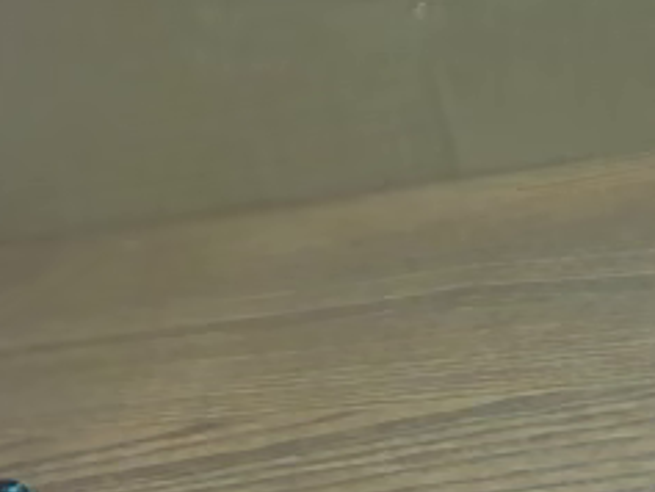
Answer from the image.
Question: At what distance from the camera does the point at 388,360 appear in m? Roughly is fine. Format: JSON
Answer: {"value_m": 0.46}

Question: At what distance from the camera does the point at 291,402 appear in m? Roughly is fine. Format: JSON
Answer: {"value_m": 0.46}

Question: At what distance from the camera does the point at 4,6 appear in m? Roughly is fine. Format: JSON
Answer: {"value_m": 0.65}

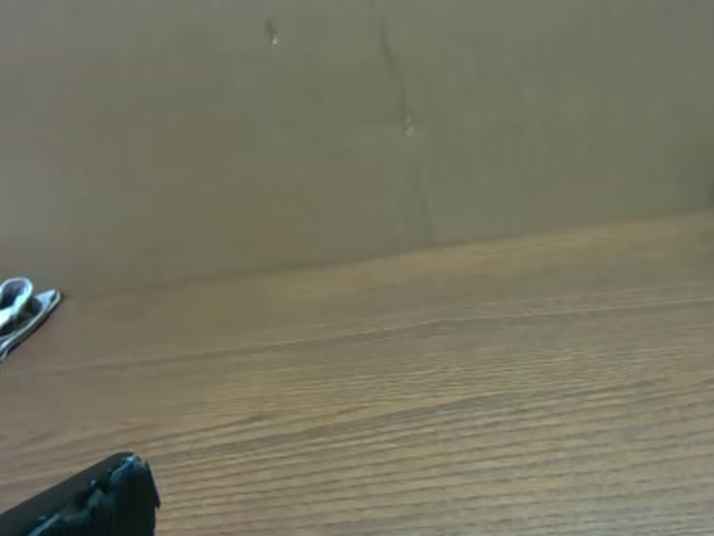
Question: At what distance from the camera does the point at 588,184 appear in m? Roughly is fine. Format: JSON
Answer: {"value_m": 0.57}

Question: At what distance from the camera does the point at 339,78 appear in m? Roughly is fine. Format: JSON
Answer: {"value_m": 0.58}

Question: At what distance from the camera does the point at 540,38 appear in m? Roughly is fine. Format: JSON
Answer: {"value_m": 0.52}

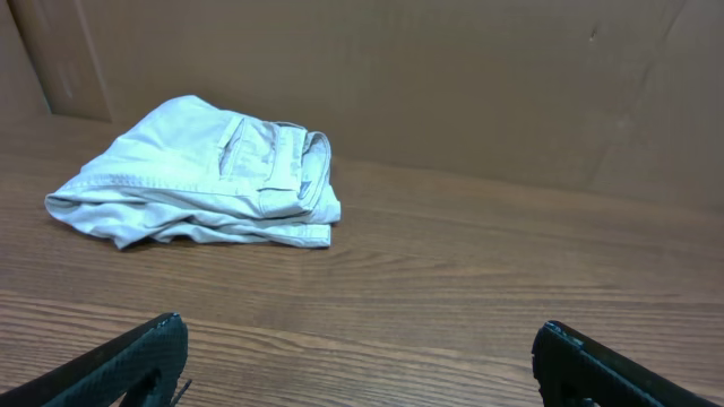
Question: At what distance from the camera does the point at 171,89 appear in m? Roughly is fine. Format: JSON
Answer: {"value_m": 0.57}

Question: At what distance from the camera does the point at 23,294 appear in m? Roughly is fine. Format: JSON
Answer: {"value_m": 0.29}

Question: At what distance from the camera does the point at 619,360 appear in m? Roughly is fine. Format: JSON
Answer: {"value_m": 0.07}

